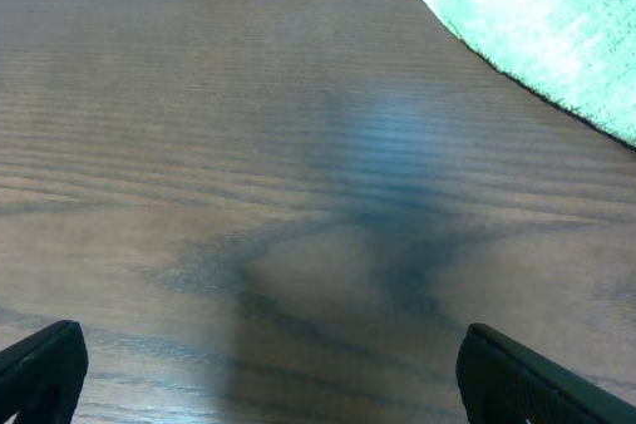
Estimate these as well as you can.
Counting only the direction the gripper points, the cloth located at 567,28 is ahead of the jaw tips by 6.5 inches.
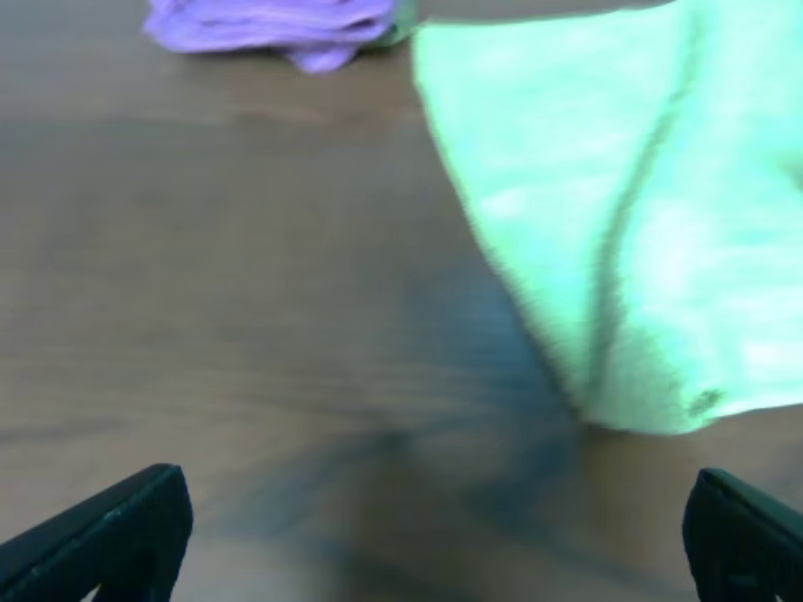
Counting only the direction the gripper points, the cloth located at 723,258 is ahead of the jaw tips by 7.1 inches.
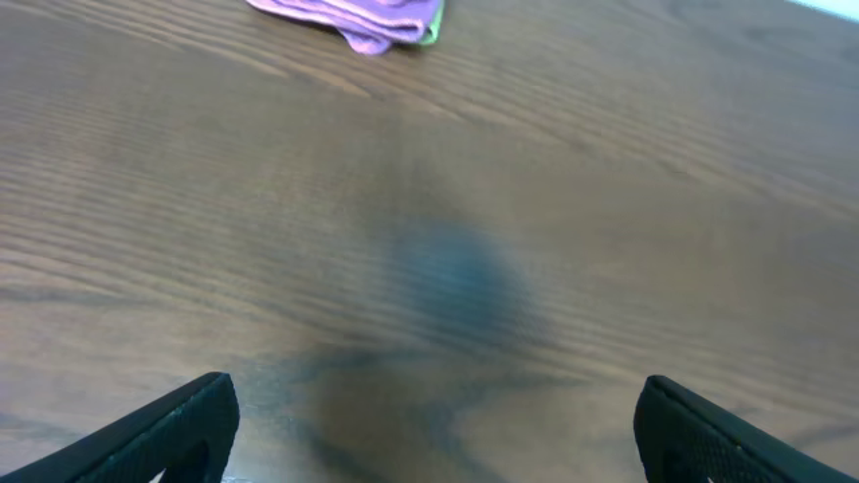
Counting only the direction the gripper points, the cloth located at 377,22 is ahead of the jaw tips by 10.9 inches.
